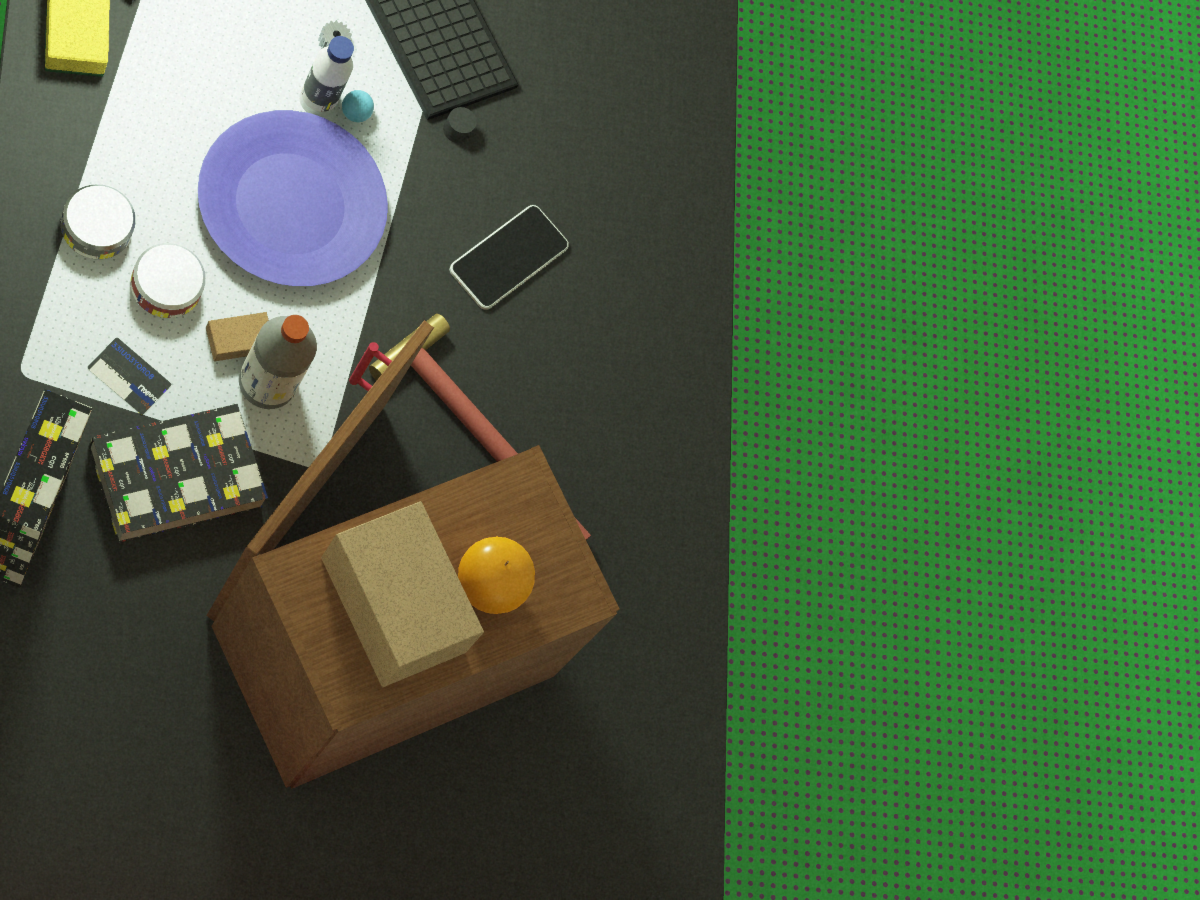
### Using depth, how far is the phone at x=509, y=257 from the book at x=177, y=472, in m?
approx. 0.52 m

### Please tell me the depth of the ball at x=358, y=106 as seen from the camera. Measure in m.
approx. 3.66 m

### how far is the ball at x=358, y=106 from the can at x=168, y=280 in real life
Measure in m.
approx. 0.34 m

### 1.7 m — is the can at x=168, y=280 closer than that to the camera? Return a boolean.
false

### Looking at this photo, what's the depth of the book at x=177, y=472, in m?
approx. 3.44 m

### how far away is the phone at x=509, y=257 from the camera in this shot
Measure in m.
approx. 3.69 m

